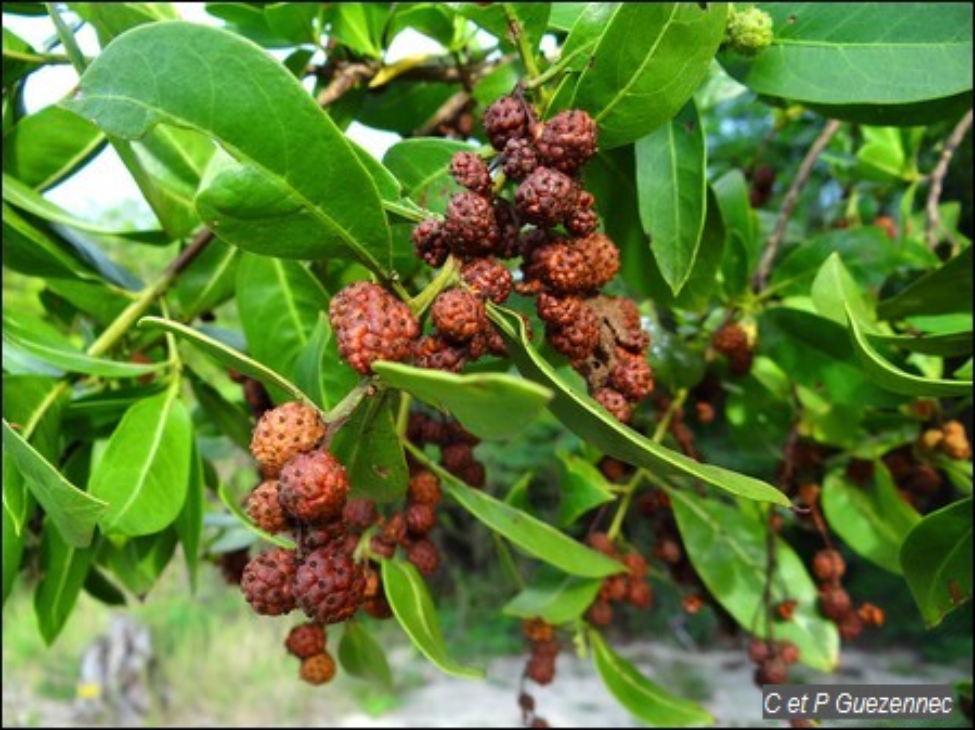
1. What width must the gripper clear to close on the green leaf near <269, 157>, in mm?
It measures about 23 millimetres.
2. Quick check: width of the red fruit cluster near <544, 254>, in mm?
28 millimetres, roughly.
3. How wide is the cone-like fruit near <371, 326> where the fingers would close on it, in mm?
Something like 13 millimetres.
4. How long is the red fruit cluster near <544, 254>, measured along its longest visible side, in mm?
Estimated 50 millimetres.
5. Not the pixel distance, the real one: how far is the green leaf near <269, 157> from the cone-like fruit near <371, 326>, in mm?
About 28 millimetres, straight-line.
